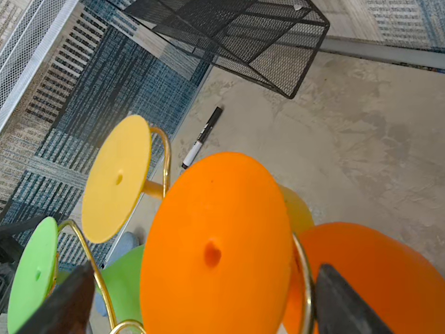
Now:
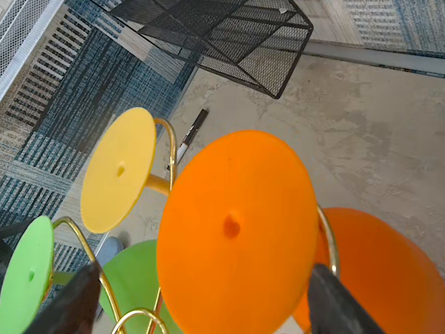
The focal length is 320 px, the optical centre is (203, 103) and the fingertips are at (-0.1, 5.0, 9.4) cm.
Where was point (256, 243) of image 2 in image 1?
[234, 274]
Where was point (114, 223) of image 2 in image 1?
[112, 233]
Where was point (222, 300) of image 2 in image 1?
[203, 330]
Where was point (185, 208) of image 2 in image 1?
[169, 230]
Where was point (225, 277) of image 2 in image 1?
[207, 306]
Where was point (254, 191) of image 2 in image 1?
[235, 218]
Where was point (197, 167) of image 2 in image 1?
[181, 187]
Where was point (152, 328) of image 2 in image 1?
out of view
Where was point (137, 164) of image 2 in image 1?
[134, 173]
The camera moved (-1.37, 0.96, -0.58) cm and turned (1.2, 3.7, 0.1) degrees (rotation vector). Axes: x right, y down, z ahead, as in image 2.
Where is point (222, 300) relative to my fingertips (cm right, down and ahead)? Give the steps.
Match in image 1: (203, 330)
Lens distortion: small
Corrected for the turn = (203, 330) rotated by (-1.2, -3.7, -0.1) degrees = (183, 341)
Shift in y = 341 - 300 = 41 px
Pixels from centre = 341 - 103 = 238 px
Depth = (focal length * move down - pixels from centre * move ahead) / shift = (320 * 0.96 - 238 * (-0.58)) / 41 = (307.2 - (-138.04)) / 41 = 445.24 / 41 = 10.9 cm
Right of the camera ~ 0.7 cm
Down from the camera ~ 6.3 cm
From the fingertips = (right, down, depth) - fingertips = (0.7, 6.3, 10.9) - (-0.1, 5.0, 9.4) = (0.8, 1.3, 1.5) cm
Would the fingertips close on that exact spot? maybe
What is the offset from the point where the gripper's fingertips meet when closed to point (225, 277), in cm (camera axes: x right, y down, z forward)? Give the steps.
Match in image 1: (207, 306)
Lens distortion: small
Corrected for the turn = (207, 306) rotated by (-1.2, -3.7, -0.1) degrees = (187, 316)
Shift in y = 316 - 277 = 39 px
Pixels from centre = 316 - 103 = 213 px
Depth = (focal length * move down - pixels from centre * move ahead) / shift = (320 * 0.96 - 213 * (-0.58)) / 39 = (307.2 - (-123.54)) / 39 = 430.74 / 39 = 11.0 cm
Right of the camera ~ 0.8 cm
Down from the camera ~ 5.6 cm
From the fingertips = (right, down, depth) - fingertips = (0.8, 5.6, 11.0) - (-0.1, 5.0, 9.4) = (0.9, 0.6, 1.6) cm
Would the fingertips close on that exact spot? maybe
